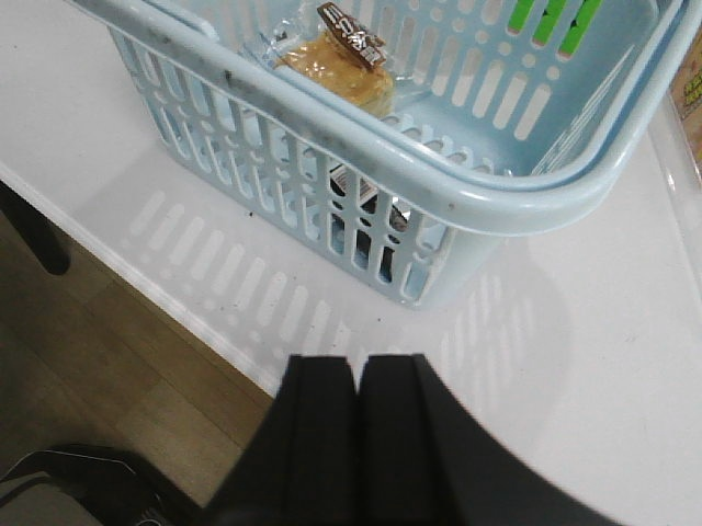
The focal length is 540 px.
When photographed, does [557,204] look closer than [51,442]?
Yes

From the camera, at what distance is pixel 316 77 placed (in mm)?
413

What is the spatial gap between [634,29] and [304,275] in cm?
25.4

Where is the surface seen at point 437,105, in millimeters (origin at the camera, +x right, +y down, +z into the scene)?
(74, -120, 450)

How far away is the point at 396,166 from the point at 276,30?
0.321m

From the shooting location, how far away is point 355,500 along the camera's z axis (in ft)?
0.243

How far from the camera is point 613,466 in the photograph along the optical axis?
1.124ft

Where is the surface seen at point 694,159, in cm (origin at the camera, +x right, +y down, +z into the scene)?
(29.0, -7.6, 45.5)

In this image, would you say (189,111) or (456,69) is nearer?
(189,111)

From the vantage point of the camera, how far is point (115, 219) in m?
0.399

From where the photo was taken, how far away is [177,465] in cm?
104.3

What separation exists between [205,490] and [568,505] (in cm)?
108.8

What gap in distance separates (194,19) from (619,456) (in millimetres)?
350

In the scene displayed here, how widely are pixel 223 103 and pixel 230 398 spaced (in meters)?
0.913

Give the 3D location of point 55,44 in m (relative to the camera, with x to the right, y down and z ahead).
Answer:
(-0.256, -0.180, 0.477)

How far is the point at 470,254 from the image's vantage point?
0.277m

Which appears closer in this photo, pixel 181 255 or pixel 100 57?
pixel 181 255

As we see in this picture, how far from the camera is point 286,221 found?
1.240 feet

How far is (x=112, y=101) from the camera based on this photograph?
45.1 cm

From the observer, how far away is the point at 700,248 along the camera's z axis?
1.397 feet

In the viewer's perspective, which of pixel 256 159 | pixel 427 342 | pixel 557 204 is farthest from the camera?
pixel 427 342

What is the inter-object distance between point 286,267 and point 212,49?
18.9 centimetres

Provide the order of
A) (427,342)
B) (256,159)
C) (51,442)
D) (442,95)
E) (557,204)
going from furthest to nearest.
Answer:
(51,442) → (442,95) → (427,342) → (256,159) → (557,204)
